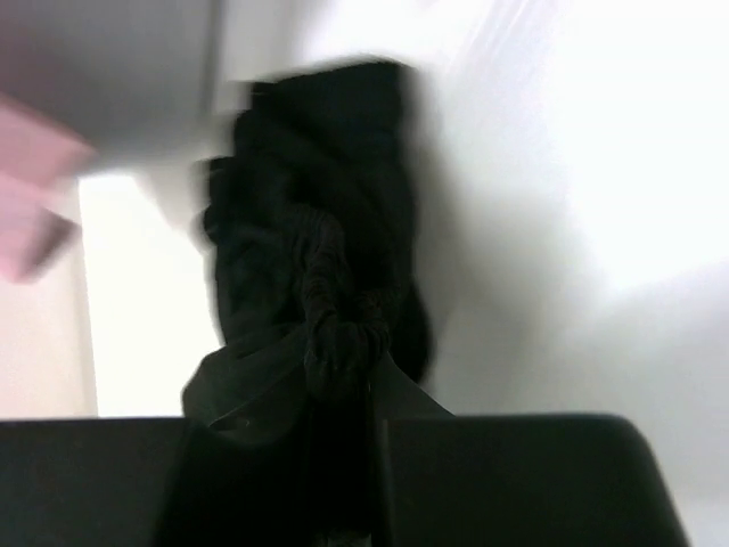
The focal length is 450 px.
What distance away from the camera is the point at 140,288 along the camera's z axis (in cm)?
47.2

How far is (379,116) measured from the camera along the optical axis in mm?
187

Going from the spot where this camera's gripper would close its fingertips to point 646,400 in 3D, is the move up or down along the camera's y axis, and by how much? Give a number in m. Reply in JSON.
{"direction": "down", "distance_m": 0.024}

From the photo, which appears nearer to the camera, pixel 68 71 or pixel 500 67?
pixel 500 67

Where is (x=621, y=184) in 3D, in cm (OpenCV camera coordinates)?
(8.3, -3.0, 14.5)

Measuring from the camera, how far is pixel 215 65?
0.266 metres

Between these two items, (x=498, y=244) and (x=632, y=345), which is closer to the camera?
(x=632, y=345)

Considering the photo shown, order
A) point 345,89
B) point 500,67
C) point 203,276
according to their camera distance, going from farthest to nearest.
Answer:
point 203,276 → point 345,89 → point 500,67

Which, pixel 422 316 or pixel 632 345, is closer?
pixel 632 345

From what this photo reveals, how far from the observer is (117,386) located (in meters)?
0.640

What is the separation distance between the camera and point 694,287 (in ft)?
0.454

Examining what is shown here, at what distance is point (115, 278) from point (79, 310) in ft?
0.692

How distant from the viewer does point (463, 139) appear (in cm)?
17.9

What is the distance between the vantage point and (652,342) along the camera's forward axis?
5.91 inches

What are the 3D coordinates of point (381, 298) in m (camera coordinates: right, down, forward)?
(0.005, 0.007, 0.162)

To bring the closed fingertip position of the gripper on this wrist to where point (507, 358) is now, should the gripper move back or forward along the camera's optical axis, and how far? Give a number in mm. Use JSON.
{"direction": "forward", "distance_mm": 41}

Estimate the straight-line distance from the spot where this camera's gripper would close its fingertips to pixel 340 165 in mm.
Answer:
76

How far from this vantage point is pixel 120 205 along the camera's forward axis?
1.485ft

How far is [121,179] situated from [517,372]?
41.2 centimetres

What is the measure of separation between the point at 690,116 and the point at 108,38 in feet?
0.775

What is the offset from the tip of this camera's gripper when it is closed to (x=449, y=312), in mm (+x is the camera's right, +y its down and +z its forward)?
(43, -3, 56)

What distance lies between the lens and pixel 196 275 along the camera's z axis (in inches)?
14.65

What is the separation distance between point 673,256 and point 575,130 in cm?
5.2

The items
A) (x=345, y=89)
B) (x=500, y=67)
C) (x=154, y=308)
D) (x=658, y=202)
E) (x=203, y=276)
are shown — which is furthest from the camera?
(x=154, y=308)

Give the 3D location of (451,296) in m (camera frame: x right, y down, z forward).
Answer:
(0.038, 0.009, 0.202)

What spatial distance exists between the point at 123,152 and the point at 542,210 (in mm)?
228

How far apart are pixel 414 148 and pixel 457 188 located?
0.028m
